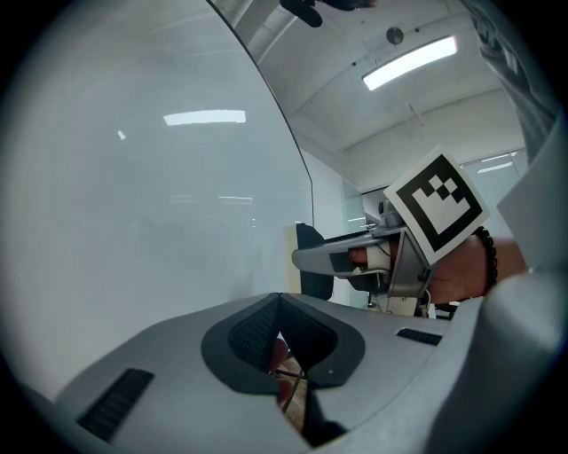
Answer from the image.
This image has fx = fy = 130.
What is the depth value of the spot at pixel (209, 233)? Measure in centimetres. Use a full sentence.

Looking through the camera, the spot at pixel (209, 233) is about 16 centimeters away.

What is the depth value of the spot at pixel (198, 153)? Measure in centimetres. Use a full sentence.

Looking through the camera, the spot at pixel (198, 153) is about 14 centimeters away.

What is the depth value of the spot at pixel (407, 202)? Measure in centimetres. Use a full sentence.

Looking through the camera, the spot at pixel (407, 202) is about 9 centimeters away.

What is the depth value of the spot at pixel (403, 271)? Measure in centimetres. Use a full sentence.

Looking through the camera, the spot at pixel (403, 271) is about 9 centimeters away.

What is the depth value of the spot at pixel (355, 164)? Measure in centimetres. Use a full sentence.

Looking through the camera, the spot at pixel (355, 164) is about 266 centimeters away.

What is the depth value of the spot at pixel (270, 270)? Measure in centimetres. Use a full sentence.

Looking through the camera, the spot at pixel (270, 270) is about 31 centimeters away.

